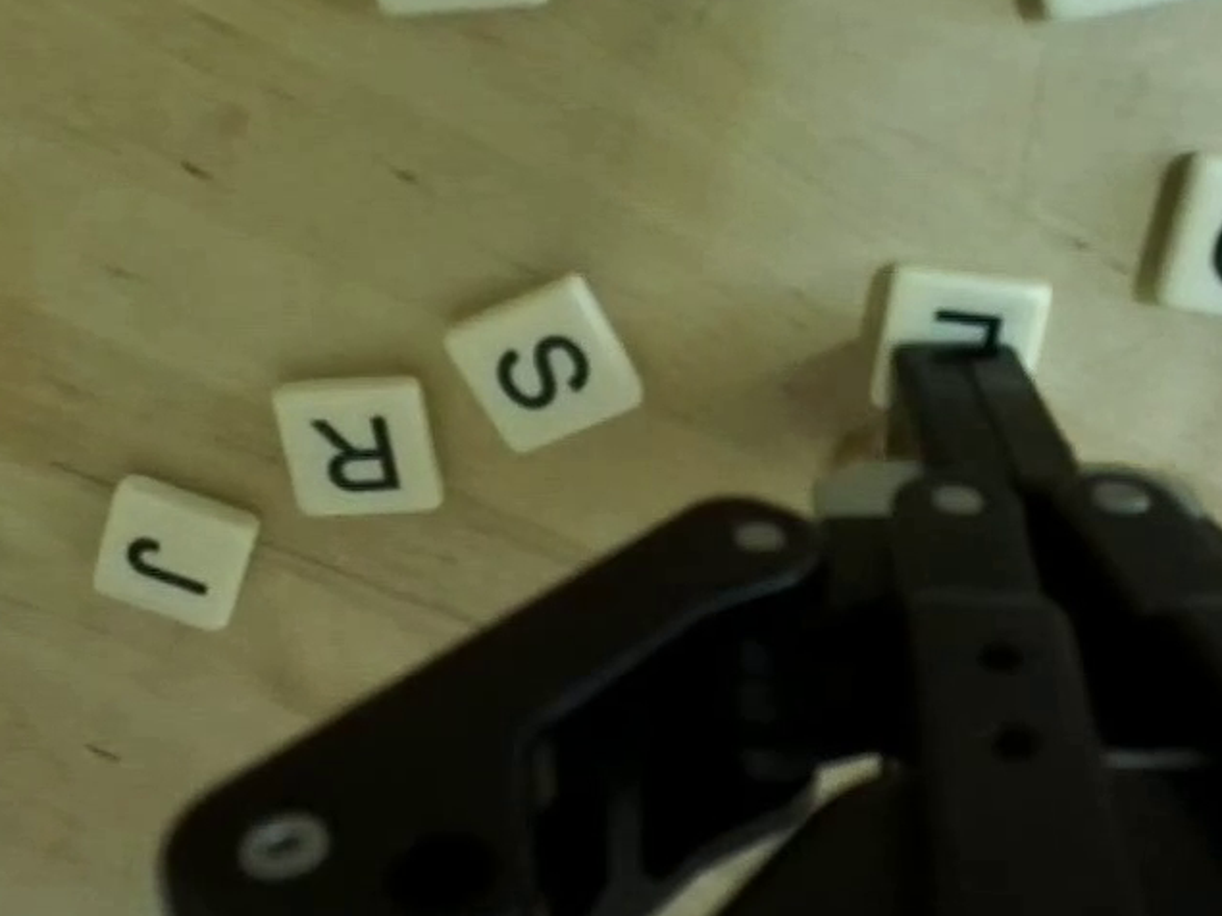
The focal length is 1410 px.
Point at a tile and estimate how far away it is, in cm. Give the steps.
Location: (541, 360)
Endpoints: (477, 400), (615, 332)
Size in the image = sqrt((615 - 477)**2 + (400 - 332)**2) = 154 px
Actual size ~ 1.9 cm
Depth = focal length * actual size / size in the image = 1410 * 1.9 / 154 = 17.4 cm
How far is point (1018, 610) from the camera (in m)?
0.102
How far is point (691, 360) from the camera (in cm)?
17.5
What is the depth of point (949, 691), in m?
0.093
